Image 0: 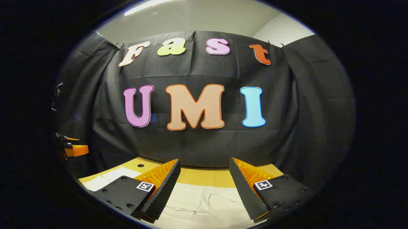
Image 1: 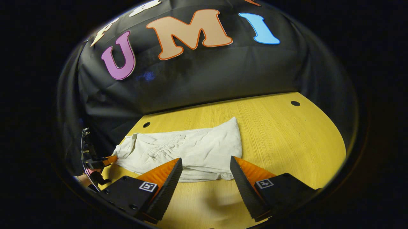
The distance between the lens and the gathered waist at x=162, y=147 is 0.321 metres.
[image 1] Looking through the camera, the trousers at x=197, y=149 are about 0.270 metres away.
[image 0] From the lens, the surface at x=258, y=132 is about 0.611 metres away.
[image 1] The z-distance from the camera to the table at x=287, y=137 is 0.257 metres.
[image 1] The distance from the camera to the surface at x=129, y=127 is 0.621 metres.
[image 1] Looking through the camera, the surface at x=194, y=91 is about 0.507 metres away.
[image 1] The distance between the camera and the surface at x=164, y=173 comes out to 0.100 metres.
